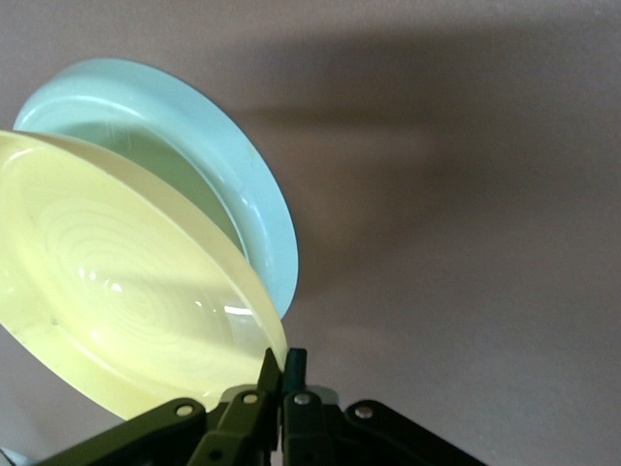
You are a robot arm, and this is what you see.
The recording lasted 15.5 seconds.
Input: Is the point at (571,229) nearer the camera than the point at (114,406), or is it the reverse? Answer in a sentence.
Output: The point at (571,229) is closer to the camera.
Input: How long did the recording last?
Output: The recording lasted 15.5 seconds.
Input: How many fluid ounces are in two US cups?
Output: There are 16 US fluid ounces in two US cups.
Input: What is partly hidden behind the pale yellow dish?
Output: A light blue dish
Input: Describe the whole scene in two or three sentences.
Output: A black gripper at the bottom of the view is at the rim of a glossy pale yellow dish. A light blue dish sits partly hidden behind it. The background is a plain greyish surface with a soft dark shadow on the right.
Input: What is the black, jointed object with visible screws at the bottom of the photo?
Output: It is a gripper with two fingers.
